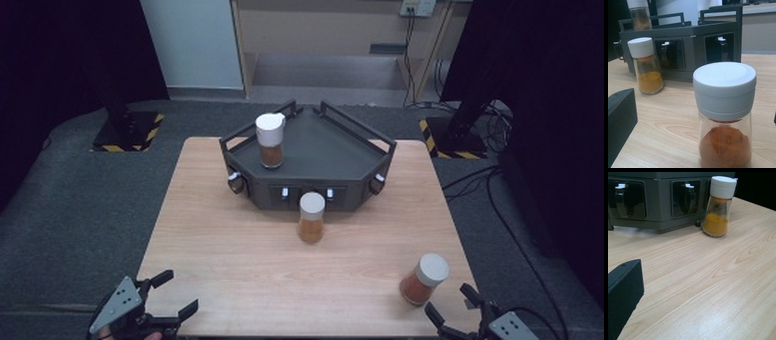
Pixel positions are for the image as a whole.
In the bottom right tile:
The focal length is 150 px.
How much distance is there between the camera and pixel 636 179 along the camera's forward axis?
320mm

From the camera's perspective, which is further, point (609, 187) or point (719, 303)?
point (609, 187)

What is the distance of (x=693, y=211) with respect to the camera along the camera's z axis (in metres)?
0.419

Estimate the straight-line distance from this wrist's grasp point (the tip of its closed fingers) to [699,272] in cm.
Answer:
18.3

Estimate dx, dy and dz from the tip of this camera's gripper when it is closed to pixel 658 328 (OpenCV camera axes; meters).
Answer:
(-0.054, 0.086, 0.083)

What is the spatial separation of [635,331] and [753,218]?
1.846ft

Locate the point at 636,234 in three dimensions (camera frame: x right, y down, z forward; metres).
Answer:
(-0.143, -0.055, 0.392)

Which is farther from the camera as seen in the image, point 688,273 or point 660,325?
point 688,273

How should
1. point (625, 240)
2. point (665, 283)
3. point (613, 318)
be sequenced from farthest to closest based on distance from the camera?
1. point (625, 240)
2. point (665, 283)
3. point (613, 318)

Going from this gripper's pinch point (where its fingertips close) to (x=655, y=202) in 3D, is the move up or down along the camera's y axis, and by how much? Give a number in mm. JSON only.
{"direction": "up", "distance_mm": 129}

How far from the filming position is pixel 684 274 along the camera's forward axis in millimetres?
287

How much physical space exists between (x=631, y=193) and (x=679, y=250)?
16.1 centimetres

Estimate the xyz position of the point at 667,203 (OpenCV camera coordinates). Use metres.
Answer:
(-0.058, -0.124, 0.357)

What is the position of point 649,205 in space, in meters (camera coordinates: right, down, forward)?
(-0.097, -0.115, 0.351)

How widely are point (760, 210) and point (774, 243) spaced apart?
0.333 metres

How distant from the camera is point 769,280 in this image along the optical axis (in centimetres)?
29.3

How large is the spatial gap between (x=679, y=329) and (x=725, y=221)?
291 mm

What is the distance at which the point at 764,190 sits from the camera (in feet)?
3.374

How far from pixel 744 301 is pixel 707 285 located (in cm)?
6.7

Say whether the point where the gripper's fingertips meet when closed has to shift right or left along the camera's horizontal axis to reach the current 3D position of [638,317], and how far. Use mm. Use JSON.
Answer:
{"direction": "left", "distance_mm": 84}

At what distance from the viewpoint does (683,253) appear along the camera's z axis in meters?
0.344

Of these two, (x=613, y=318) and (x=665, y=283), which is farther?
(x=665, y=283)

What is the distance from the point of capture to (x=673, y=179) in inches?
13.27

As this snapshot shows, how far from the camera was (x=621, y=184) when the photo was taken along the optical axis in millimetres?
317

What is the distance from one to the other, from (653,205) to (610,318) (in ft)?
1.061

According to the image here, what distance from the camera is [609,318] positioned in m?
0.063

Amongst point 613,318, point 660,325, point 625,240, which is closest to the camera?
point 613,318
